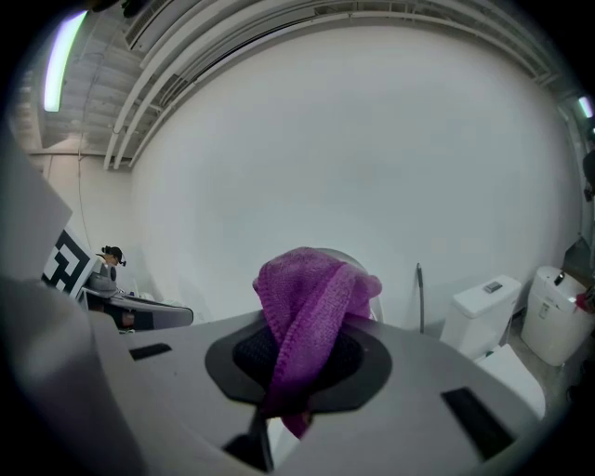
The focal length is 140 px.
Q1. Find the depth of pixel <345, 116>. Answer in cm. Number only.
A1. 59.7

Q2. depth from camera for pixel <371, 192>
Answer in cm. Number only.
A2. 63.2

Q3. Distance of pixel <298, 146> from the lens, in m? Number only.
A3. 0.690

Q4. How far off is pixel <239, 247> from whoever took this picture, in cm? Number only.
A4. 88.9

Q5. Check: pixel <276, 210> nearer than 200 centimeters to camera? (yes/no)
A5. yes

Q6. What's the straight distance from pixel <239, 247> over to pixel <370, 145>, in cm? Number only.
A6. 96.7

